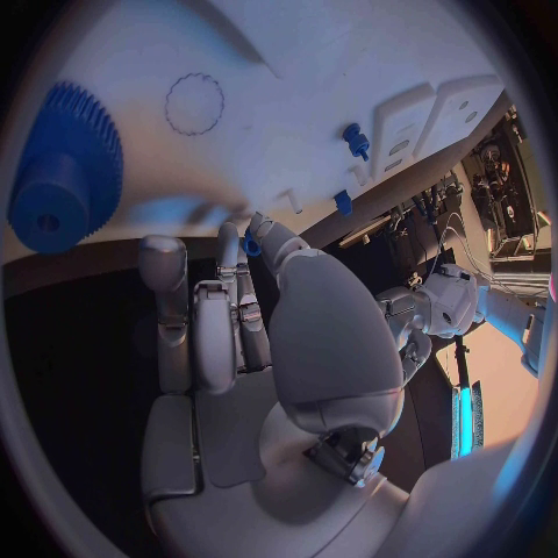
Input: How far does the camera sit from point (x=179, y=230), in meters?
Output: 0.114 metres
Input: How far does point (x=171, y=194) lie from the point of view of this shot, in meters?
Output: 0.077 metres
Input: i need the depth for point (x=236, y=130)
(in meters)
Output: 0.063 metres
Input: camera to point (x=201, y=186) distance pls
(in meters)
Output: 0.086 metres
